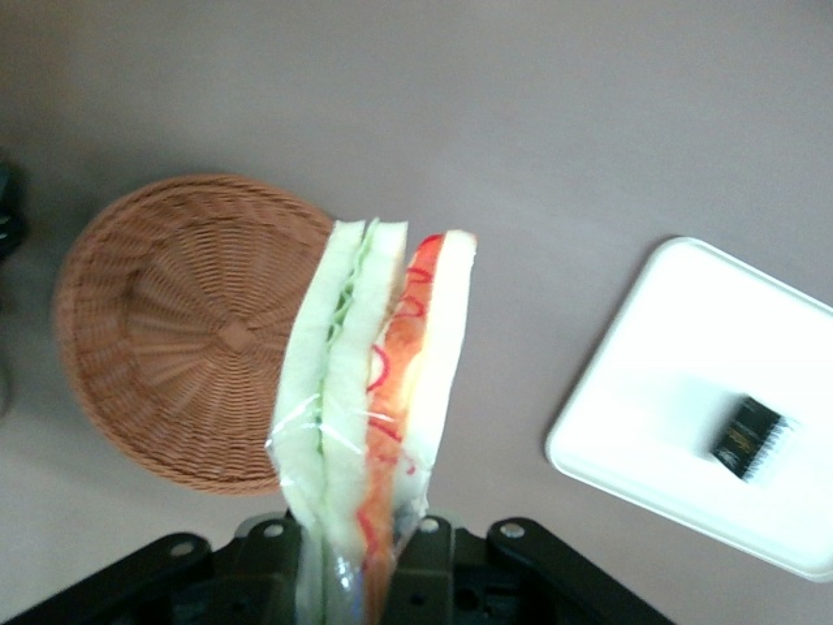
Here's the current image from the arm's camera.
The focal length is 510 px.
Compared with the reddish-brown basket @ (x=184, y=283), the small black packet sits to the right in the photo.
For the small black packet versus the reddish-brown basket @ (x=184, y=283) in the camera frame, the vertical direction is down.
